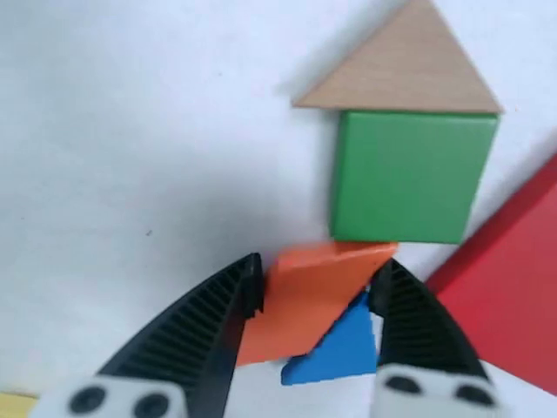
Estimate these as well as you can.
* **the orange parallelogram at (x=305, y=305) depth estimate:** 4.5 in
* **pixel (x=468, y=200) camera depth:** 3.7 in
* **pixel (x=145, y=394) distance from lens:** 2.8 in
* **line length pixel (x=267, y=239) to the orange parallelogram at (x=305, y=305):** 0.9 in
* **camera-to-pixel (x=267, y=239) distance:** 4.4 in
